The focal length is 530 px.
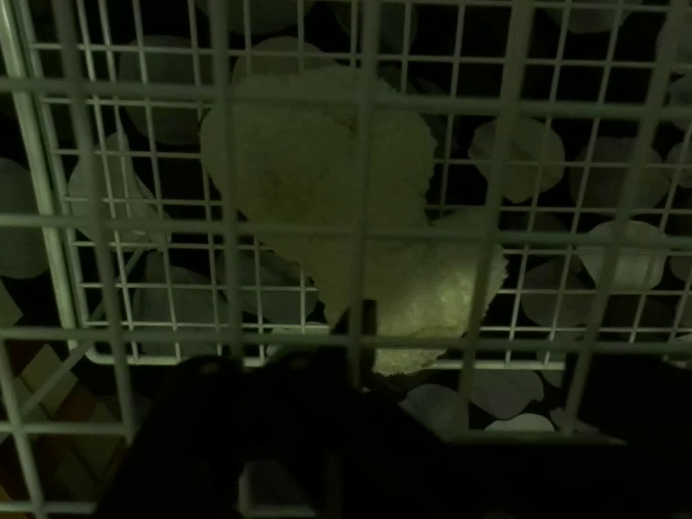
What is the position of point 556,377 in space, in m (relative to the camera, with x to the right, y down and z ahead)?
(0.221, 0.124, 0.548)

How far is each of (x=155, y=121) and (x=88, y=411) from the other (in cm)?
31.5

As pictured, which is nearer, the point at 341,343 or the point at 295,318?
the point at 341,343

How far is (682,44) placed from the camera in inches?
15.81

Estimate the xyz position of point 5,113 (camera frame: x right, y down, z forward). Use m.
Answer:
(-0.274, -0.117, 0.435)

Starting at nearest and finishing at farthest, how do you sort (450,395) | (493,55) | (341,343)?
(341,343) → (493,55) → (450,395)

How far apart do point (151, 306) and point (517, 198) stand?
1.153ft

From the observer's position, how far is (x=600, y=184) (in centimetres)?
45.4

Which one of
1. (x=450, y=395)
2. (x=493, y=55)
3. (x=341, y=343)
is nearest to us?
(x=341, y=343)

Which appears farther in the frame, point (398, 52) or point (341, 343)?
point (398, 52)

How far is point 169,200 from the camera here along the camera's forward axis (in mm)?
455

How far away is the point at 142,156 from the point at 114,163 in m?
0.025

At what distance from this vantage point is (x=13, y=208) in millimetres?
461

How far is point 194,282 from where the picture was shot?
488 mm

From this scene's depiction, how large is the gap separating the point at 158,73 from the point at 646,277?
46.5cm

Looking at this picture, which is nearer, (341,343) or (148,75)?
(341,343)

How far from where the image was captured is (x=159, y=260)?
48.6 centimetres

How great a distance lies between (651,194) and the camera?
458mm

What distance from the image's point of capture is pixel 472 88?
0.415 metres

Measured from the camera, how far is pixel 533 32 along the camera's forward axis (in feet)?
1.319

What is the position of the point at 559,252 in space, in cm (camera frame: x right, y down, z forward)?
(19.7, -0.6, 48.1)

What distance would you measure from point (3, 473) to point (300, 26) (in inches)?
17.08

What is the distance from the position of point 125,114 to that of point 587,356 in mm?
417
